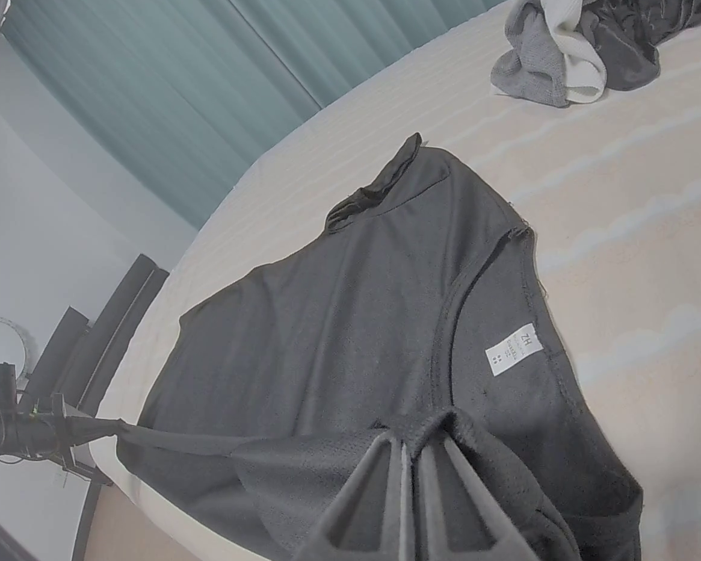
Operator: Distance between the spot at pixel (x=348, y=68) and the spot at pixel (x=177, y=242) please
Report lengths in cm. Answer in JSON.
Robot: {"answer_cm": 191.1}
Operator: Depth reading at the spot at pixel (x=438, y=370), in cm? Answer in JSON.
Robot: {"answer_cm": 17.8}
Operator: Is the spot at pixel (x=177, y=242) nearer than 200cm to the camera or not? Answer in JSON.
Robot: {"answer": false}
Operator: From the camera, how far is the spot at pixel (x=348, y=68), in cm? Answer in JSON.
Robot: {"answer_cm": 138.0}
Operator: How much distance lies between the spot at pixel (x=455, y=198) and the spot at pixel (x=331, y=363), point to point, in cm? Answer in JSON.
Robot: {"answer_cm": 17.3}
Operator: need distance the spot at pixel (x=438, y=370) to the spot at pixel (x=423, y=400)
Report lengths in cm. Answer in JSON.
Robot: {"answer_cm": 2.0}
